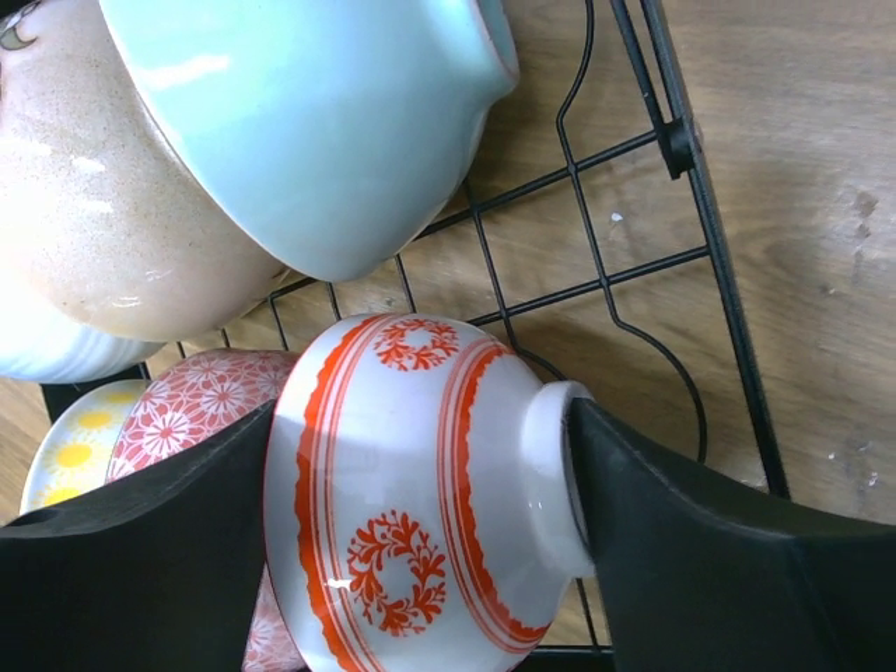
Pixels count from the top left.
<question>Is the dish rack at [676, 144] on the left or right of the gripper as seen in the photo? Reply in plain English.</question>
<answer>Right.</answer>
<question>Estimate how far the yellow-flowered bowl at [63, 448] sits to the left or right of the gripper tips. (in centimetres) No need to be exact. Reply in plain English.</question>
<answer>I'd say 13 centimetres to the left.</answer>
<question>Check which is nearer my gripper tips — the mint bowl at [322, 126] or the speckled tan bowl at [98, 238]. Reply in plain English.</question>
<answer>Go with the mint bowl.</answer>
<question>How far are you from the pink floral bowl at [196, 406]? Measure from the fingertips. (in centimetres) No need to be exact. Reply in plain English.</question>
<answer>It measures 7 centimetres.</answer>
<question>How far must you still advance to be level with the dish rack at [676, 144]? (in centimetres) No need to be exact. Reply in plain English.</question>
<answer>3 centimetres more.</answer>
